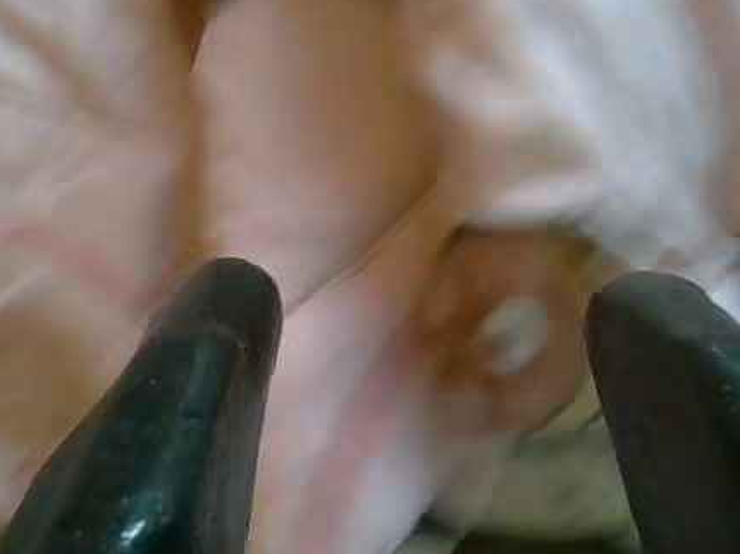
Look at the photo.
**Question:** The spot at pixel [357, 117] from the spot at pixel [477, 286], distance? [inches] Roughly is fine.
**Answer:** I'd say 2in.

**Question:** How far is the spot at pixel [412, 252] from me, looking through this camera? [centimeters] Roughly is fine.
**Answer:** Looks like 15cm.

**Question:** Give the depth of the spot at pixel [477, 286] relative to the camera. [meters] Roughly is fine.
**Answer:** About 0.13m.

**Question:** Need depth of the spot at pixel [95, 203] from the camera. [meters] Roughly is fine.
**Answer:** Looks like 0.21m.

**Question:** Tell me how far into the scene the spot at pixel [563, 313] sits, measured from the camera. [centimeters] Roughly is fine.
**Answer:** That's 14cm.

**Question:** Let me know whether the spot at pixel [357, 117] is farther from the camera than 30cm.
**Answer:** No.

